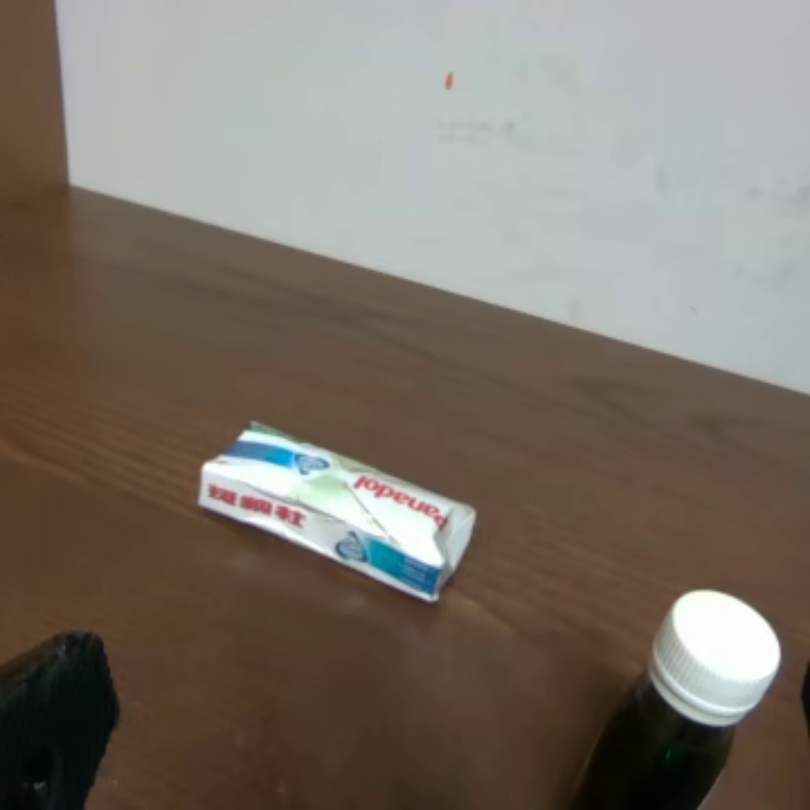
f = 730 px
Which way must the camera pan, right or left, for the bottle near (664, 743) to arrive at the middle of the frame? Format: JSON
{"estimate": "right"}
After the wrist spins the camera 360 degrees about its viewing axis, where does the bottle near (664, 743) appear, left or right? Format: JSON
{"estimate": "right"}
